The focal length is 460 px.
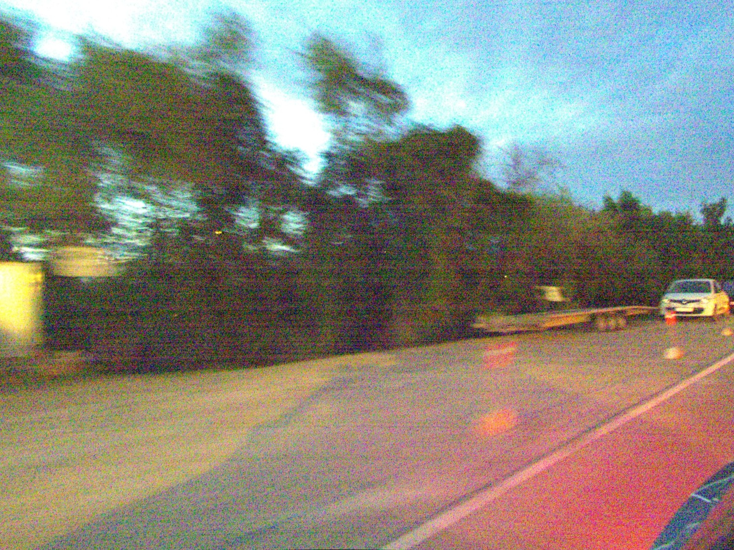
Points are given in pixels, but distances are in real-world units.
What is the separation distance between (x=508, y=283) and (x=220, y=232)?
9.33 meters

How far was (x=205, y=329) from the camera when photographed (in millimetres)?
10906

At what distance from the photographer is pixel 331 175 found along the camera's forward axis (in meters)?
12.4

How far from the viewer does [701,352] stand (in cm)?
956

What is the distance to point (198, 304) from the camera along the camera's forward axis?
10687 millimetres

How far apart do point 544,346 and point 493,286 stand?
25.1 ft

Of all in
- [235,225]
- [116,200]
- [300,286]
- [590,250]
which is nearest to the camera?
[116,200]

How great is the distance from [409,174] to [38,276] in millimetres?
10479

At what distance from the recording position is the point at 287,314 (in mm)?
13273

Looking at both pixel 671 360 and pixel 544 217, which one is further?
pixel 544 217

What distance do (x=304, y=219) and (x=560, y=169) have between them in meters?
10.4

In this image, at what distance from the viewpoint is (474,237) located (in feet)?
44.7

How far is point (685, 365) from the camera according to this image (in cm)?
815

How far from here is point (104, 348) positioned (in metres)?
10.6

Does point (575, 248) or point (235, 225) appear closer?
point (235, 225)

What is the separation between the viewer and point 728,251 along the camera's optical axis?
3178 centimetres

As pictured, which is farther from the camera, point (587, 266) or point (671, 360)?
point (587, 266)

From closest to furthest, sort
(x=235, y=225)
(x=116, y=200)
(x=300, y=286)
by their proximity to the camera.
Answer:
(x=116, y=200), (x=235, y=225), (x=300, y=286)

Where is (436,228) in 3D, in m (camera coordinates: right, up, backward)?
(1.80, 1.18, -11.98)

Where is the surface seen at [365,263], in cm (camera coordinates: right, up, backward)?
(-6, 35, -1470)

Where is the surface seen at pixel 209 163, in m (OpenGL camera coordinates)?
(-2.74, 1.86, -7.75)

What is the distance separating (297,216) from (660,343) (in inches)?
363

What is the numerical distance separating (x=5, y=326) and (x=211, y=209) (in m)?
5.34
